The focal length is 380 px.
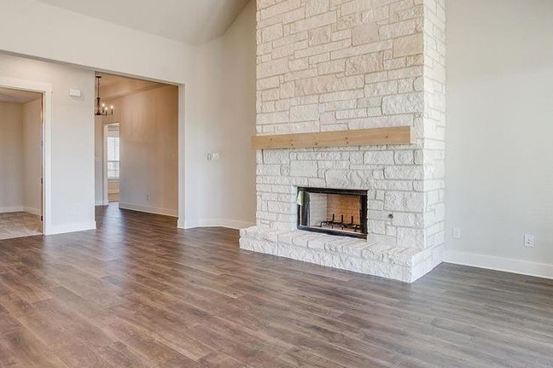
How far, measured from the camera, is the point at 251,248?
5.02 meters

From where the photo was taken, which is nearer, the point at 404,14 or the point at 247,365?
the point at 247,365

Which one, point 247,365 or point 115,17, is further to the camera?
point 115,17

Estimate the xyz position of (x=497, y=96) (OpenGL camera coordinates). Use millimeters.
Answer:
(2286, 923, -4239)

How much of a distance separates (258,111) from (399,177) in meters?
2.09

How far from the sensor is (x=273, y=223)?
16.8 ft

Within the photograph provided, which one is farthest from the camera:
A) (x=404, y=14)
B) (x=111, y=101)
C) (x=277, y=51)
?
(x=111, y=101)

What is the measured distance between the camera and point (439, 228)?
4.48 metres

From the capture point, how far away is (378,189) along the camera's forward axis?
424cm

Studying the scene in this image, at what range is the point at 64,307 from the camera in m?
2.90

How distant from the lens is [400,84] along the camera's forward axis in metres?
4.03

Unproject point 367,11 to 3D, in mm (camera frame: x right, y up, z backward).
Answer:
(960, 1851, -4195)

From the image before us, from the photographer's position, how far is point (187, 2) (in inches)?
218

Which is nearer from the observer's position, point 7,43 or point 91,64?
point 7,43

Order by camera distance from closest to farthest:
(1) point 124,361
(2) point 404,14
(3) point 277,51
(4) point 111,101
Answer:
(1) point 124,361 < (2) point 404,14 < (3) point 277,51 < (4) point 111,101

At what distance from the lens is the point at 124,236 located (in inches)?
229

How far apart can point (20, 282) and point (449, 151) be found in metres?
4.71

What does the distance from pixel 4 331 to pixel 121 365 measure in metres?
1.03

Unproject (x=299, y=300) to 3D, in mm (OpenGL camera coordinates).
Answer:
(177, -968, -3239)

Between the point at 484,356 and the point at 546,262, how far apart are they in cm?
221

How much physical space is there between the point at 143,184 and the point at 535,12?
7746 mm

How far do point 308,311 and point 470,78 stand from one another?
3.13 meters

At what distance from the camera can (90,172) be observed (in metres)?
6.47
